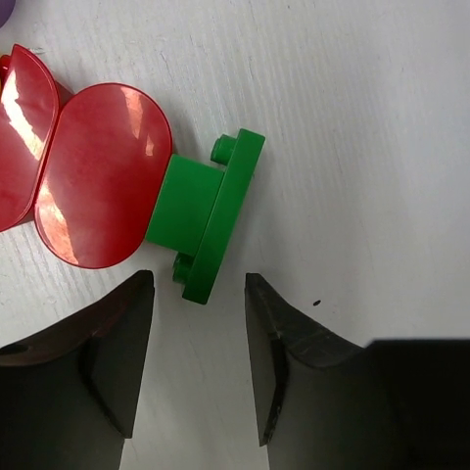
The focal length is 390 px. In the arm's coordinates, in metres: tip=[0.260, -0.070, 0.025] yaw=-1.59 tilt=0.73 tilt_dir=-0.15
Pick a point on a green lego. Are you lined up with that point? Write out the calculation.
Green lego: pixel (201, 196)
Going straight down, the gripper lands at: (198, 281)
Error right in the image ≈ 0.001 m
Error up in the image ≈ 0.033 m
Image right, in the arm's axes = (cos(yaw), sin(yaw)) = (cos(-1.59), sin(-1.59)) = (-0.019, -1.000)
Image up, in the arm's axes = (-sin(yaw), cos(yaw)) = (1.000, -0.019)
Move = error right × image right + error up × image up = 0.001 × (-0.019, -1.000) + 0.033 × (1.000, -0.019) = (0.033, -0.002) m
Goal = tip + move = (0.260, -0.070) + (0.033, -0.002) = (0.293, -0.072) m
Distance to move = √(0.033² + (-0.002)²) = 0.033 m
Lined up (within 0.02 m)? 0.033 ≥ 0.02, so no
